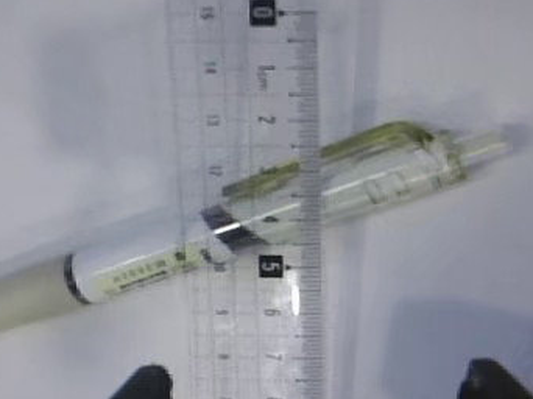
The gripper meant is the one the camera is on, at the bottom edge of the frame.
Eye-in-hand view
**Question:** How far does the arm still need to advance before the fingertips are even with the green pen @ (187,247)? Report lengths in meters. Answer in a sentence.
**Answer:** The green pen @ (187,247) lies ahead of the gripper tips, along the gripper axis, by 0.044 m.

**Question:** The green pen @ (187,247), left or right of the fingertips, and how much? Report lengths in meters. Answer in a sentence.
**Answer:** The sideways correction needed to align the end effector with the green pen @ (187,247) is 0.025 m left.

